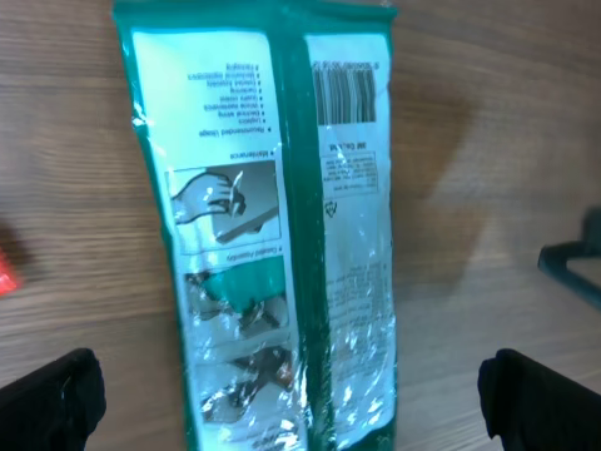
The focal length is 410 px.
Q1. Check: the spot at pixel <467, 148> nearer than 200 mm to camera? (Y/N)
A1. N.

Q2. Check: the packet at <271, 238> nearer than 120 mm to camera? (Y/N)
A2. N.

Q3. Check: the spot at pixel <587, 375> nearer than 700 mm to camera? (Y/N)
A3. Y.

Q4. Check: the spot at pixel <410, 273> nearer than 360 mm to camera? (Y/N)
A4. Y.

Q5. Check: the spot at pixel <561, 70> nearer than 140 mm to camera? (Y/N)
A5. N.

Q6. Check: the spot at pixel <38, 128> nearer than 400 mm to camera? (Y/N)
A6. Y.

